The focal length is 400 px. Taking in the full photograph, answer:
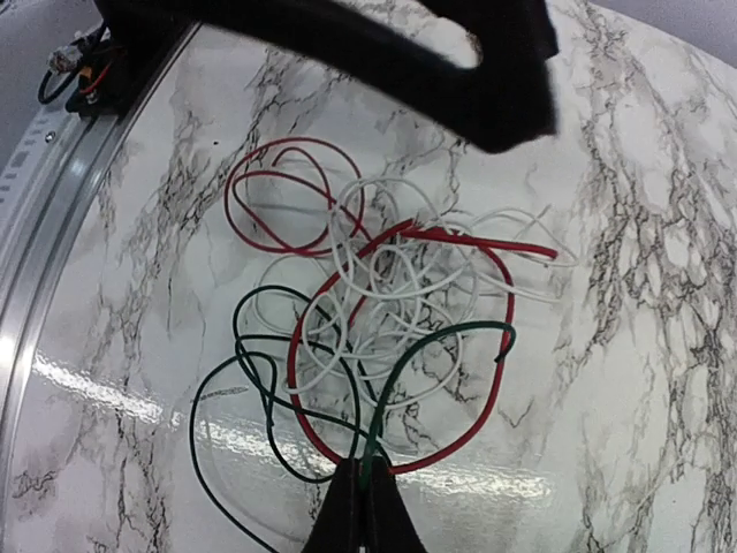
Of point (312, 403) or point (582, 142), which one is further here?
point (582, 142)

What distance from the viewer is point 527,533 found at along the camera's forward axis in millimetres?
140

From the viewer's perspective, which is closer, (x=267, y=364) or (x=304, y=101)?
(x=267, y=364)

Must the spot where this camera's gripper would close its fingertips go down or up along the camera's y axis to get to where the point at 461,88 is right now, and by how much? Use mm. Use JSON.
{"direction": "up", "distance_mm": 80}

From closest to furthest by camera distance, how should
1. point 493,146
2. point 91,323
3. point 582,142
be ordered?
point 493,146 → point 91,323 → point 582,142

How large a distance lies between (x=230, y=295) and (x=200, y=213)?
5.2cm

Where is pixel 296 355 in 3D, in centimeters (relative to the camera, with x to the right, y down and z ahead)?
(-2.8, 3.6, 17.3)

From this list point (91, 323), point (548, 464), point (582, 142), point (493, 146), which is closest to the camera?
point (493, 146)

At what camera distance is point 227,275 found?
7.41 inches

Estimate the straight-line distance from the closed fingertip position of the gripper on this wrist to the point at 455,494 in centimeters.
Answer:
8.1

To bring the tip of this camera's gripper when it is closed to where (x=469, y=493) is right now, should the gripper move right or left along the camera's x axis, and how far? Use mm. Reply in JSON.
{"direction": "right", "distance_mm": 46}

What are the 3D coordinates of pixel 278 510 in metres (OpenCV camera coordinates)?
(-0.035, 0.101, 0.147)

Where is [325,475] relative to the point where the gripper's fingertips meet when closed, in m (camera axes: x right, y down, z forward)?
(-0.015, 0.033, 0.060)

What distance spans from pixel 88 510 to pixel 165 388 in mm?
82

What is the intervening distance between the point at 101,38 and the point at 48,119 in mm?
80

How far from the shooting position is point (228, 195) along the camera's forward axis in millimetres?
206

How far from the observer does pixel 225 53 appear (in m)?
0.257

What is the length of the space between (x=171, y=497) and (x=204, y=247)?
12.5cm

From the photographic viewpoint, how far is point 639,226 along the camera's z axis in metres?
0.197

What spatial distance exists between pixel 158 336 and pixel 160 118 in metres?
0.152

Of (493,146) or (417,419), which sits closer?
(493,146)

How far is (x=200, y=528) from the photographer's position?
14.3 centimetres

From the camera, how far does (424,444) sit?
158mm

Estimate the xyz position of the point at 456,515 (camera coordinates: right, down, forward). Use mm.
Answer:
(42, 103, 145)

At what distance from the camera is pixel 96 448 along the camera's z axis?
155 millimetres

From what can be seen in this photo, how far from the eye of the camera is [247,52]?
0.256 metres

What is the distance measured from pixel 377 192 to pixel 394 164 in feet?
0.071
